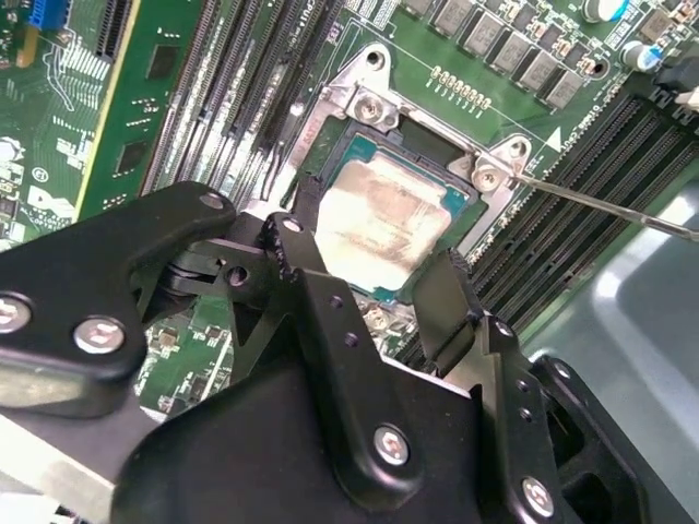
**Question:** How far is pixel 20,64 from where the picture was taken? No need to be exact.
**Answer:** Looks like 5 inches.

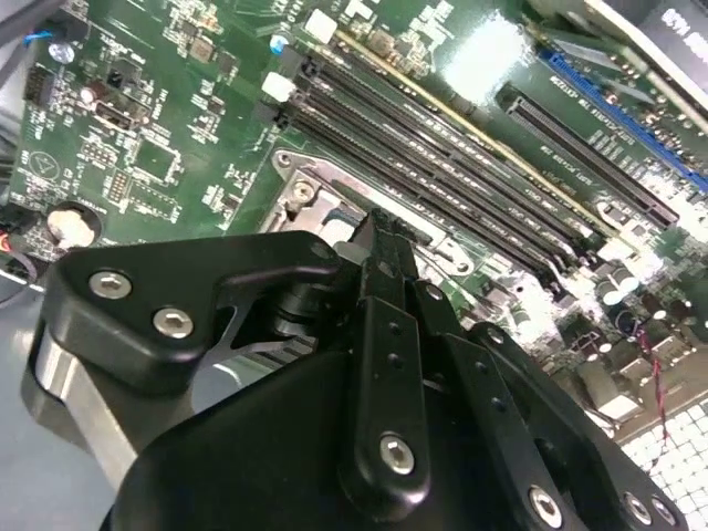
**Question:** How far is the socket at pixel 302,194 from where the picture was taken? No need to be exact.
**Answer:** Looks like 7 inches.

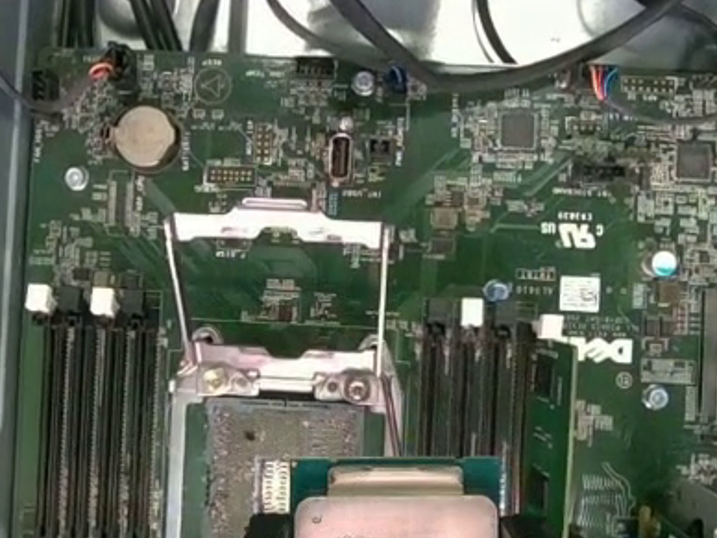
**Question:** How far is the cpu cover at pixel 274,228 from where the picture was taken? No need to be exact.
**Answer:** Looks like 10 inches.

